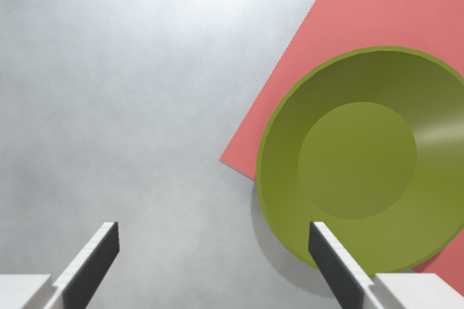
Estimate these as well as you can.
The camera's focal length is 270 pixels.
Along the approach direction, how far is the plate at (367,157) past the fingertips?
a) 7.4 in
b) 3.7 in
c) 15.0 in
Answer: b)
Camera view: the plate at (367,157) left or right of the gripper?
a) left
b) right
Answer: b)
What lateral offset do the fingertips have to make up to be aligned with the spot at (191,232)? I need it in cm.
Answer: 1.7 cm left.
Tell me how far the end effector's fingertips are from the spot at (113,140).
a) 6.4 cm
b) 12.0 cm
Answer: b)
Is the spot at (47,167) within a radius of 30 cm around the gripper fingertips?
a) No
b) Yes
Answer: b)
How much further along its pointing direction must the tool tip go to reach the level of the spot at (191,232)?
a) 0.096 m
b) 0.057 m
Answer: a)
